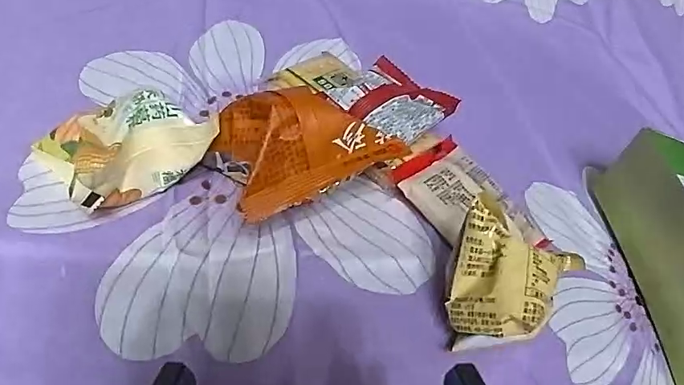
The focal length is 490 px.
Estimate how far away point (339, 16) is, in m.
0.378
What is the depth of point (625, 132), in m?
0.446
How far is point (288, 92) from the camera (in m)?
0.205
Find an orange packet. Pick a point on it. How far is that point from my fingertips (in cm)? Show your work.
Where the fingertips would meet: at (325, 378), depth ≈ 13.1 cm
Orange packet: at (299, 145), depth ≈ 19.9 cm
Ahead = object depth - fingertip depth = 19.9 - 13.1 = 6.8 cm
Right of the fingertips ≈ -1.1 cm
Down from the fingertips ≈ -7.8 cm
Total distance = sqrt(ahead^2 + right^2 + down^2) = sqrt(6.8^2 + (-1.1)^2 + (-7.8)^2) = 10.4 cm
